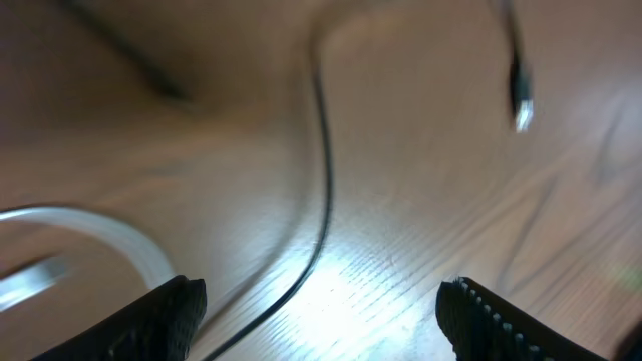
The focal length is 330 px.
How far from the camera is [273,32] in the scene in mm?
196

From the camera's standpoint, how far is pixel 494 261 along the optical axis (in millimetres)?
260

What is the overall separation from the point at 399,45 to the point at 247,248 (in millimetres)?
167

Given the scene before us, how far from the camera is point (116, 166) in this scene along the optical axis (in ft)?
0.59

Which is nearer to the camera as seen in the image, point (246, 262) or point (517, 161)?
point (246, 262)

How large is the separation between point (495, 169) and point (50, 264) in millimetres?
296

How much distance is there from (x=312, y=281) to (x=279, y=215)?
0.168 feet

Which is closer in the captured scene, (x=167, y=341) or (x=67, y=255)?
(x=167, y=341)

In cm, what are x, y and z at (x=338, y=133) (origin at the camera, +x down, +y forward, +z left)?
(-3.1, 21.3, -1.0)

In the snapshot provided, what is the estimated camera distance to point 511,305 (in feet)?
0.24

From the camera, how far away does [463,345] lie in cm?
8.8

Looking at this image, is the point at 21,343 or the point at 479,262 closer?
the point at 21,343

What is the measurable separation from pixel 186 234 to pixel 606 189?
0.35 meters

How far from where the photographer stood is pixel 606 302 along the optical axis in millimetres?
302

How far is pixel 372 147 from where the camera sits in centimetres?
22.1

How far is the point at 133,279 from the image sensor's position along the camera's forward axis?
0.617ft

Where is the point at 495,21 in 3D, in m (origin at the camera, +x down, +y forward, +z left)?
(-0.117, 0.238, -0.126)

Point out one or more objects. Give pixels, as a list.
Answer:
- black cable (328,181)
